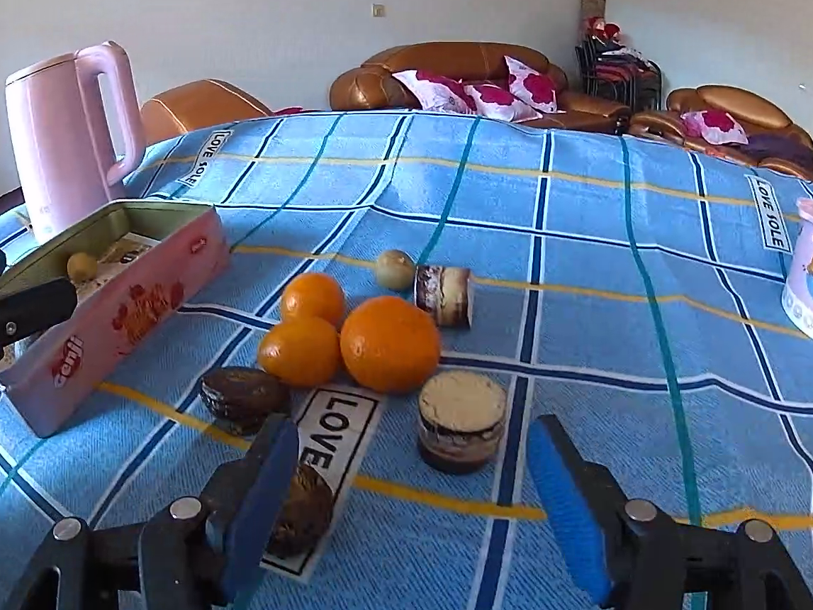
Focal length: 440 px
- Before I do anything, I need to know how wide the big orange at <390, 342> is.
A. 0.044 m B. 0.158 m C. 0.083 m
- A
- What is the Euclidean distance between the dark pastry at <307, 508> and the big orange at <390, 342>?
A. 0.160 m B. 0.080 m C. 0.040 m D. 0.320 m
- B
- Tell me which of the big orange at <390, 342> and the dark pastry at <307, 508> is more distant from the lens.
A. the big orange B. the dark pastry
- A
